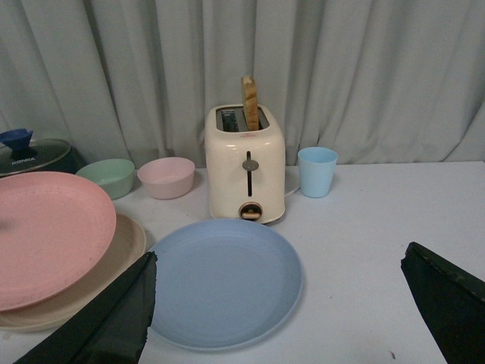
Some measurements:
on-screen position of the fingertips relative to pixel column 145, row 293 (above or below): above
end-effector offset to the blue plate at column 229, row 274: 1.1 inches left, 10.1 inches down, 9.2 inches forward
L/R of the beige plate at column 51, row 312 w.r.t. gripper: left
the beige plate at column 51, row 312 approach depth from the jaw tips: 6.7 inches
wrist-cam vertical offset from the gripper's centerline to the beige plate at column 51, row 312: 10.2 inches down
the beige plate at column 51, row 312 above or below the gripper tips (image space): below
